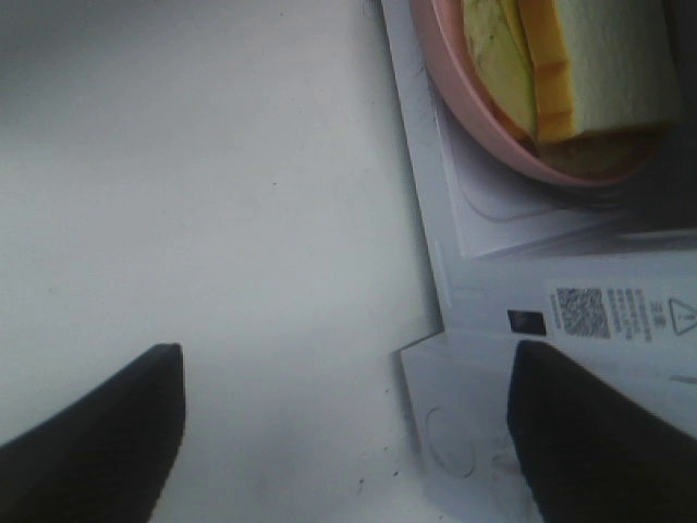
sideways offset of the plate at (479, 120) from fingertips ... right: 7 cm
the sandwich at (588, 65) left or right of hand ... right
fingertips to the plate at (479, 120) along approach axis ... 17 cm
the sandwich at (588, 65) depth value ... 28 cm
